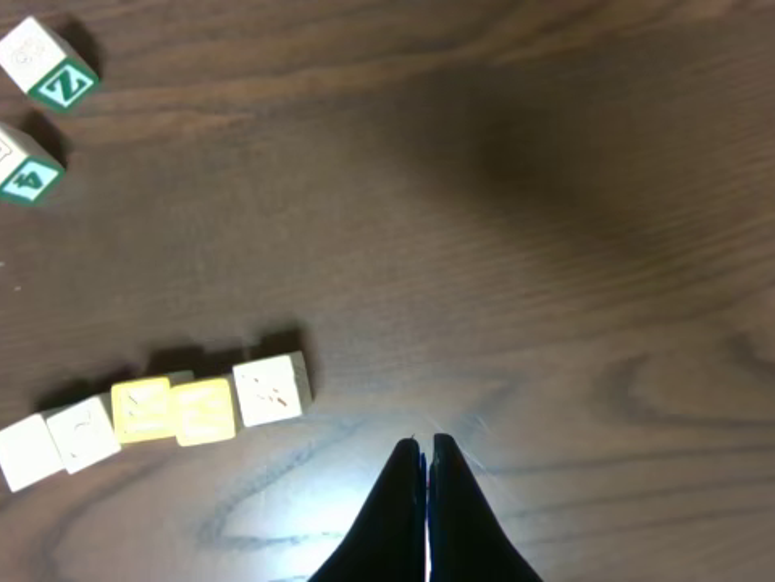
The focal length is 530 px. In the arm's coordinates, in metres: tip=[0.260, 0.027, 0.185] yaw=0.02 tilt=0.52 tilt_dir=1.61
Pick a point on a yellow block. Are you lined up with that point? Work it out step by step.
Yellow block: pixel (201, 398)
Going straight down, the gripper lands at: (421, 384)
Error right in the picture ≈ -0.110 m
Error up in the picture ≈ -0.005 m
Picture right, in the arm's axes = (cos(yaw), sin(yaw)) = (cos(0.02), sin(0.02)) = (1.000, 0.020)
Picture up, in the arm's axes = (-sin(yaw), cos(yaw)) = (-0.020, 1.000)
Move = error right * picture right + error up * picture up = -0.110 * (1.000, 0.020) + (-0.005) * (-0.020, 1.000) = (-0.110, -0.007) m
New position = tip + move = (0.260, 0.027) + (-0.110, -0.007) = (0.150, 0.020) m
Length of the move = sqrt((-0.110)^2 + (-0.007)^2) = 0.110 m
Lined up (within 0.02 m)? 0.110 >= 0.02, so no
